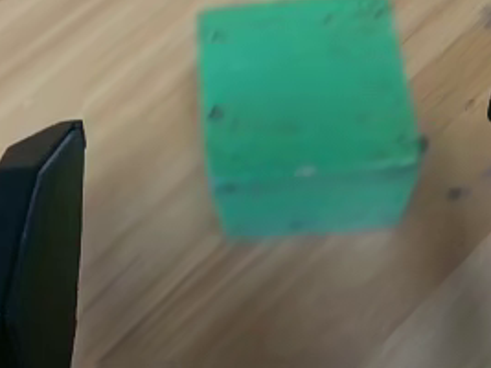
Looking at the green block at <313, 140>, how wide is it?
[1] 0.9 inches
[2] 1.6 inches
2

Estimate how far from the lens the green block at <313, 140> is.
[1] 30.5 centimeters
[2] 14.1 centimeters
2

